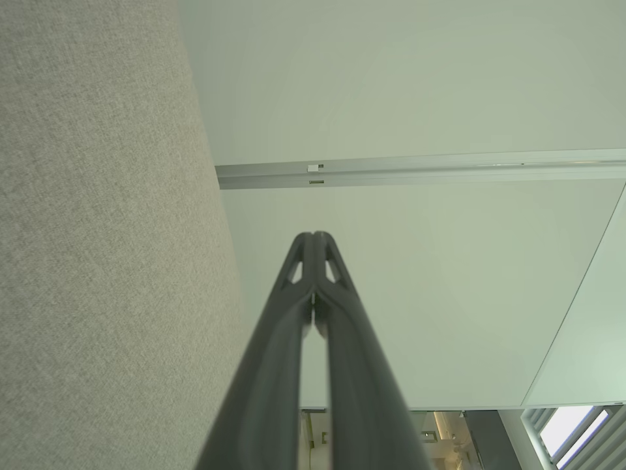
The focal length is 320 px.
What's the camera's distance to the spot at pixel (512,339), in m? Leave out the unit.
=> 0.946
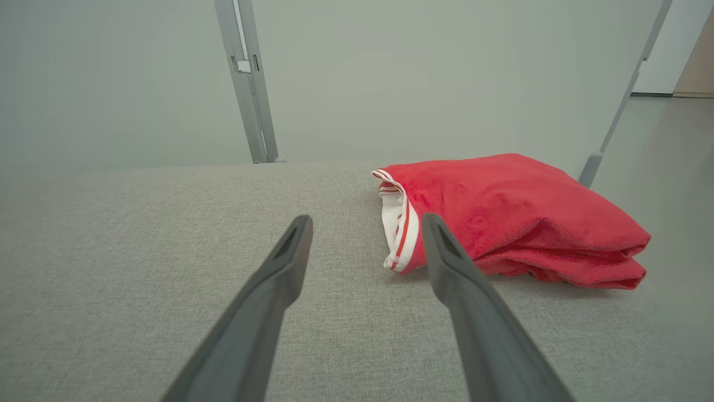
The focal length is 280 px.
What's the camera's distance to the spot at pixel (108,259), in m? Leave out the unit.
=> 0.253
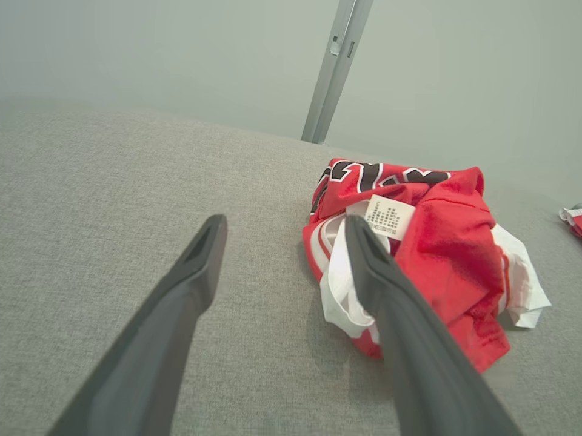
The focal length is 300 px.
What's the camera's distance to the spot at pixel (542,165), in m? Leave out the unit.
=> 0.937
